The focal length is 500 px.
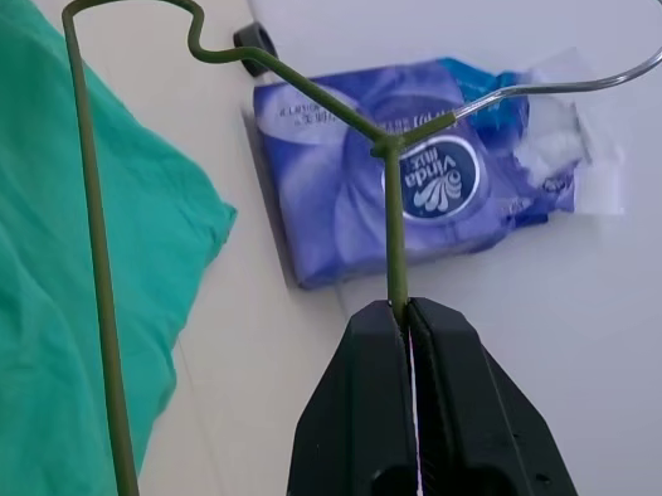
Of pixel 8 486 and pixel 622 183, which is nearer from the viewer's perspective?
pixel 8 486

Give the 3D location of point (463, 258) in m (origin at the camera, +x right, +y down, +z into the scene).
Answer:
(0.167, 0.014, 0.620)

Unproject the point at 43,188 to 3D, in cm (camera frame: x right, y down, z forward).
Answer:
(-14.7, -3.1, 25.9)

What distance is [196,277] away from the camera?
13.58 inches

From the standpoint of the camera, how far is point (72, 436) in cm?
20.3

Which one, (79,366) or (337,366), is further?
(79,366)

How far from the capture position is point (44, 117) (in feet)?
0.881

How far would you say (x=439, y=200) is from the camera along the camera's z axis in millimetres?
540

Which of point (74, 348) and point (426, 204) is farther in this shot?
point (426, 204)

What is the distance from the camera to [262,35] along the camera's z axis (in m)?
0.645

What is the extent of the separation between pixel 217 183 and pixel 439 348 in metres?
0.422

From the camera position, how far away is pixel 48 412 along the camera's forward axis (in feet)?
0.657

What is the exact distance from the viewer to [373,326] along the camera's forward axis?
0.080 m

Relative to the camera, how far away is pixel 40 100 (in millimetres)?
267

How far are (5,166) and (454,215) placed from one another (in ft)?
1.359

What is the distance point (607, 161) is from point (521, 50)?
174 mm

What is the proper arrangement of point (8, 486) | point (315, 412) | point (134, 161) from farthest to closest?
point (134, 161) > point (8, 486) > point (315, 412)

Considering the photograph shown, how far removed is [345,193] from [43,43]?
0.318 meters

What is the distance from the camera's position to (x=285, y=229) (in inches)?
21.47

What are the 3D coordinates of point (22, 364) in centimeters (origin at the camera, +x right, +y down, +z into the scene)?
(-12.5, 4.7, 20.1)

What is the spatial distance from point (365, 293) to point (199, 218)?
1.092 ft

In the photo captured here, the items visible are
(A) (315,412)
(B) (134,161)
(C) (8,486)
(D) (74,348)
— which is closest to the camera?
(A) (315,412)

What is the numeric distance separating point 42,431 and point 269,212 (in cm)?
38.5
